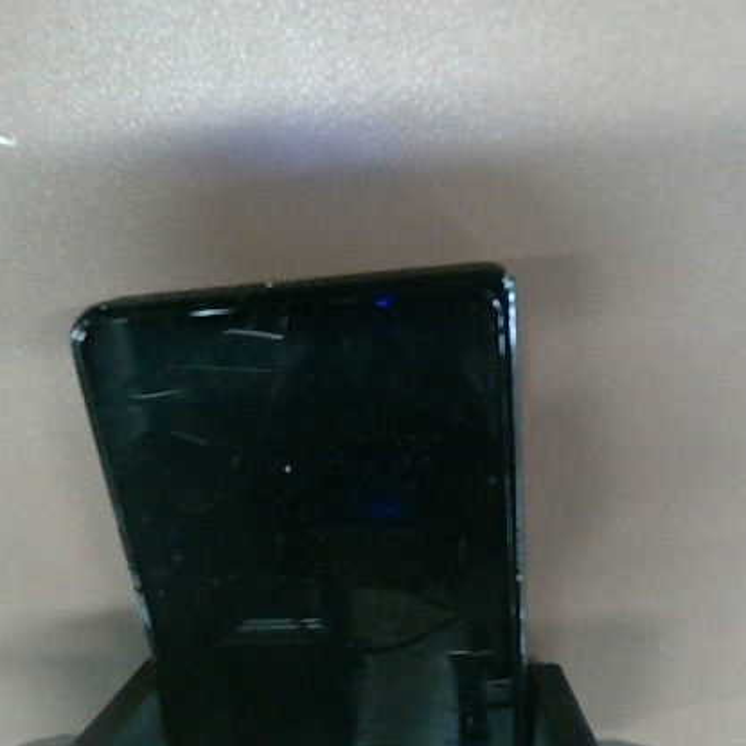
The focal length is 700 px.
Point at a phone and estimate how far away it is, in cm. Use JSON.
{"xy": [306, 439], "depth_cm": 11.4}
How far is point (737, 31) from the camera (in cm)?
10.5
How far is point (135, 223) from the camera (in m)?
0.11
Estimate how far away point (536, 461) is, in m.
0.13
